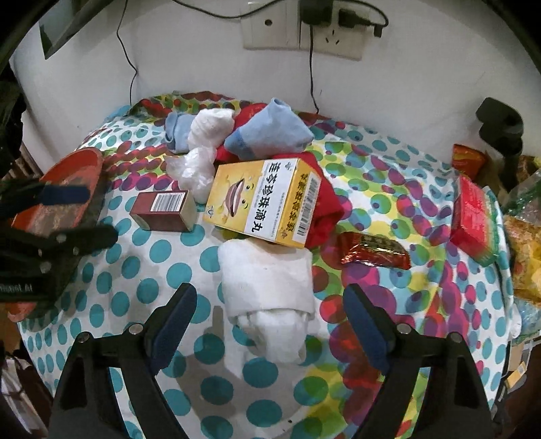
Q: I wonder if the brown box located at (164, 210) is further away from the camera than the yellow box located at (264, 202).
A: Yes.
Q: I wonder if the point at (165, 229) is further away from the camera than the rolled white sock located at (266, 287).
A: Yes.
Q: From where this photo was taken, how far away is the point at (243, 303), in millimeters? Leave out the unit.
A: 110
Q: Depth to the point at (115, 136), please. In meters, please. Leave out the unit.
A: 0.287
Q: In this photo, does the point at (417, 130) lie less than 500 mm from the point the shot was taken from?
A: Yes.
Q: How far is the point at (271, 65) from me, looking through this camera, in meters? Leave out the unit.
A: 0.240
